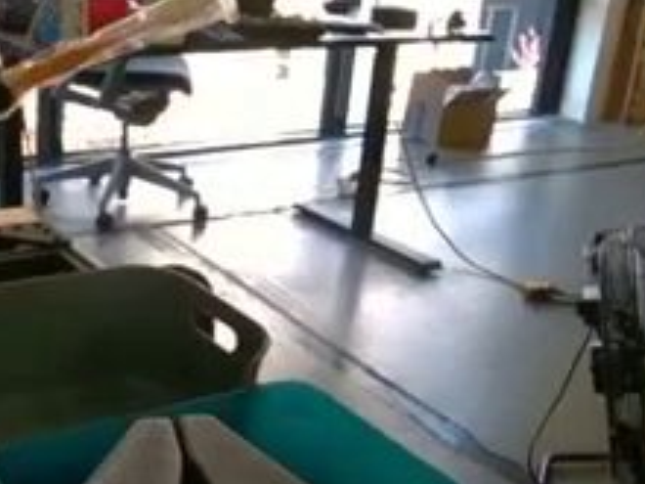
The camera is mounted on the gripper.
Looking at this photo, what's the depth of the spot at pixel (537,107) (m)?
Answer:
About 5.496 m.
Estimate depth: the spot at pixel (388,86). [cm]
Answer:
About 334.5 cm.
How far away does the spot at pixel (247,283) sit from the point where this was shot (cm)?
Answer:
About 305.1 cm.
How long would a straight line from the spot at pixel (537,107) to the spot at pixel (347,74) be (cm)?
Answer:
About 139.7 cm.
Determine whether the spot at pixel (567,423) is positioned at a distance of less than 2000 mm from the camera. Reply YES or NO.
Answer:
NO.
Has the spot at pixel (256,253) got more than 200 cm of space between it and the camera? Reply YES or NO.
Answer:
YES.
